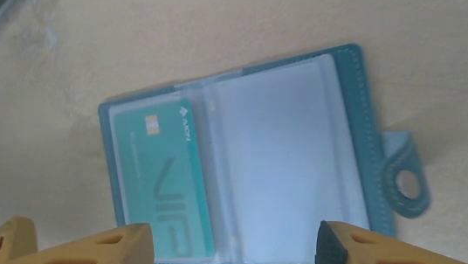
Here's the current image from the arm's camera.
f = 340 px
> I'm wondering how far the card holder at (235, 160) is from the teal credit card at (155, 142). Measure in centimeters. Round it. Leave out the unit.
5
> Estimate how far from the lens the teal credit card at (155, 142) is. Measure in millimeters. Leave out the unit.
197
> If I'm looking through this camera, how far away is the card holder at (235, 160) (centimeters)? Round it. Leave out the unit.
18
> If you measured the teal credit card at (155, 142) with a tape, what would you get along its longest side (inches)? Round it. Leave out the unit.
3
